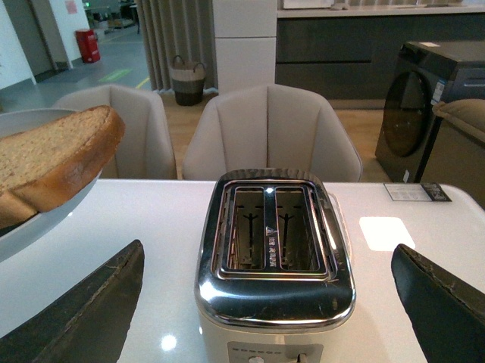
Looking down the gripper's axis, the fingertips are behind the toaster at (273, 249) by 0.161m.
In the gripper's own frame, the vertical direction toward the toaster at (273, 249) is down.
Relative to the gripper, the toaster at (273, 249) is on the right.
